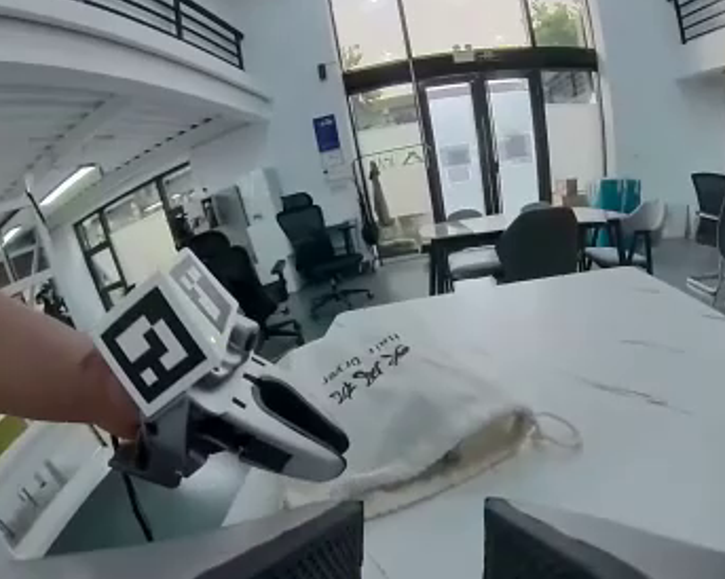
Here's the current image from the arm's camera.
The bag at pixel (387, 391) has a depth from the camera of 32 cm.
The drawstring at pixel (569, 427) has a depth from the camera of 25 cm.
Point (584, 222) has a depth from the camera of 137 cm.
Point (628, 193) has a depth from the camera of 282 cm.
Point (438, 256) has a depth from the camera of 169 cm.
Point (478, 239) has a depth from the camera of 157 cm.
